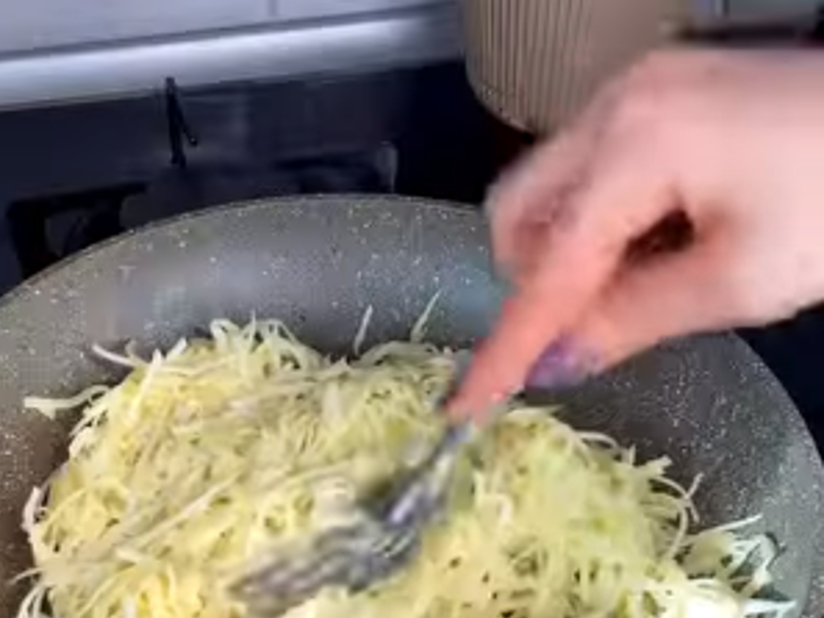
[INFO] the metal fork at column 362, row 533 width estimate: 22mm.
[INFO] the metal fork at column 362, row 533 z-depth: 818mm.
